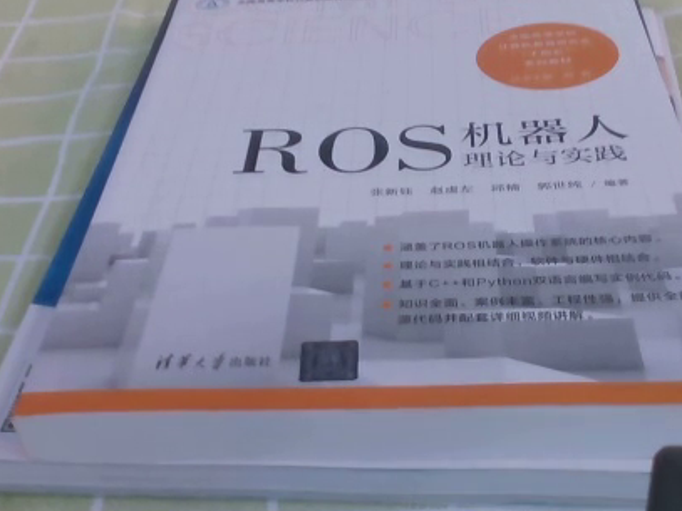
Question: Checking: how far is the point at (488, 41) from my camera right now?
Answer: Estimated at 15.5 in.

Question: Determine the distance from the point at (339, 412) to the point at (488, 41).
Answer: The distance is about 7.5 in.

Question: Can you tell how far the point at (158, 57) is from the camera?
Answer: Depth: 16.5 in.

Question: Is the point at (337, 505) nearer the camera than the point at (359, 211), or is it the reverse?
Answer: That would be the point at (337, 505).

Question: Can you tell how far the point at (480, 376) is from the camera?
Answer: Roughly 10.0 in from the viewpoint.

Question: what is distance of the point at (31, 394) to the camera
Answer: 10.8 in, roughly.

